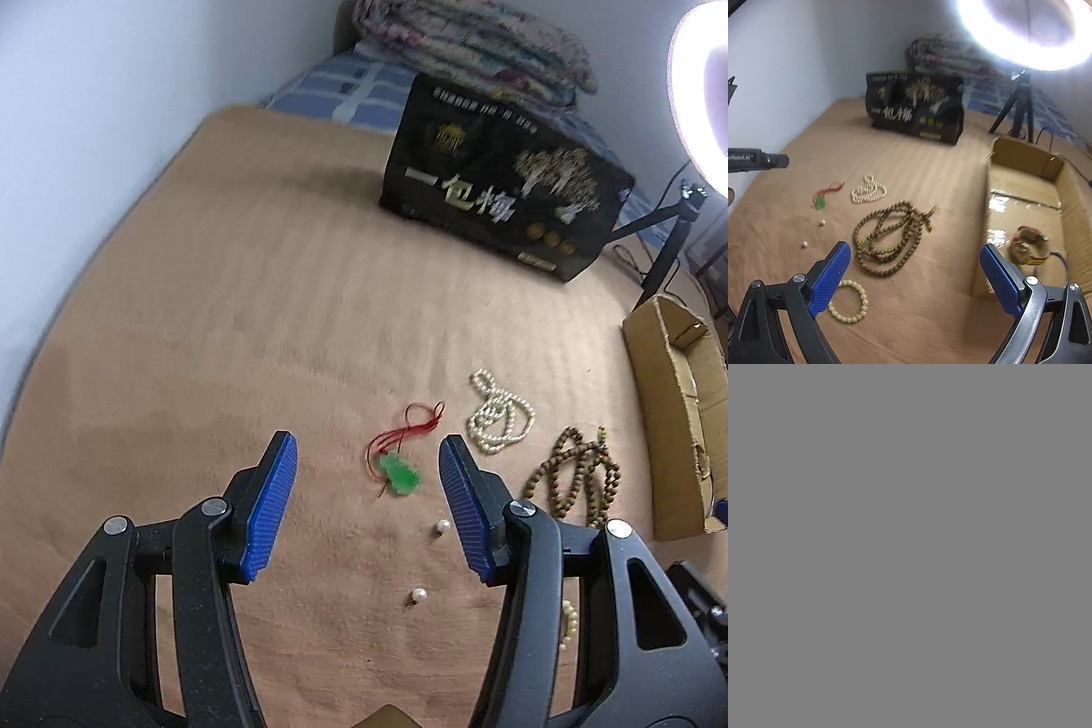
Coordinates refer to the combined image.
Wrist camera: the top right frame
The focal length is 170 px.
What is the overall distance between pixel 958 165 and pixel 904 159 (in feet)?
0.35

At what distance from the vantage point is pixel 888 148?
36.7 cm

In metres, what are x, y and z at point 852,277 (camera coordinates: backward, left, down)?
(-0.190, 0.077, 0.123)

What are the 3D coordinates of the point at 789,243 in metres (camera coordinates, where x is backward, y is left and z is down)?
(-0.224, 0.206, 0.099)

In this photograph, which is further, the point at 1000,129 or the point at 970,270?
the point at 1000,129

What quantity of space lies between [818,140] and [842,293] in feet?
1.30

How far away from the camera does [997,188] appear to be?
266mm

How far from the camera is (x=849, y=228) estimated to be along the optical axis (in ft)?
0.79

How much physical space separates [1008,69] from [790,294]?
3.933 feet

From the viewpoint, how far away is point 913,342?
0.13m

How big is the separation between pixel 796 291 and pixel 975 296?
7.42 inches

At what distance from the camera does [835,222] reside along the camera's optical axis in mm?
250

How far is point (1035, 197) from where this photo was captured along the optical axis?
247 mm

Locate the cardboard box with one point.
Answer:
(1077, 202)

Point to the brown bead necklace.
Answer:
(888, 238)

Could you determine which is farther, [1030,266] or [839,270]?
[1030,266]

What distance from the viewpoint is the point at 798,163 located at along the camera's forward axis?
1.177 ft

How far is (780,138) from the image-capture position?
41.6 cm

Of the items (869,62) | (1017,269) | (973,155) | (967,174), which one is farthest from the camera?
(869,62)
